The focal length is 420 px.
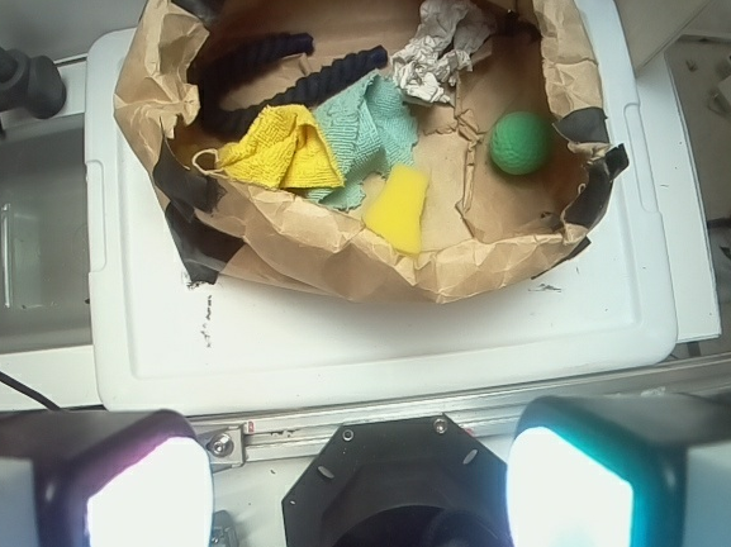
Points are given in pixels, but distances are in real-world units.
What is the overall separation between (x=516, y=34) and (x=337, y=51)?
0.127 m

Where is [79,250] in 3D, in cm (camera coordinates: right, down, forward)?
(-22.0, -1.9, 30.4)

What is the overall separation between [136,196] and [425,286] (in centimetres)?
23.6

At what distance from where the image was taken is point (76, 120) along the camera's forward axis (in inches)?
12.44

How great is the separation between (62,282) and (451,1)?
0.344 meters

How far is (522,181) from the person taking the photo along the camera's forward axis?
29.5 centimetres

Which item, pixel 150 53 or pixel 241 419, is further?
pixel 241 419

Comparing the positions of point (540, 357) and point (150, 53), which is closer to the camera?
point (150, 53)

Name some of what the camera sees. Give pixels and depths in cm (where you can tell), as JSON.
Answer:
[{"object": "paper bowl", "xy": [340, 250]}, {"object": "green sponge", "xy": [522, 142], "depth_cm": 26.7}]

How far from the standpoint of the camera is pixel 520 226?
0.961 feet

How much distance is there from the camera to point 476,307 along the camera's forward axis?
0.290 meters

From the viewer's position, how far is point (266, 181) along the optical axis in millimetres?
261

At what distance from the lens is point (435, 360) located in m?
0.286

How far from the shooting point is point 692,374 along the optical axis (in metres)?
0.284

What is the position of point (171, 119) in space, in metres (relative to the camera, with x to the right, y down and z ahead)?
(-0.096, -0.077, 0.202)

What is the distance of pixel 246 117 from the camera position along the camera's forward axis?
283 mm

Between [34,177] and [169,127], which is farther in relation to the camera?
[34,177]

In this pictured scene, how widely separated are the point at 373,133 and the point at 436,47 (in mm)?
78
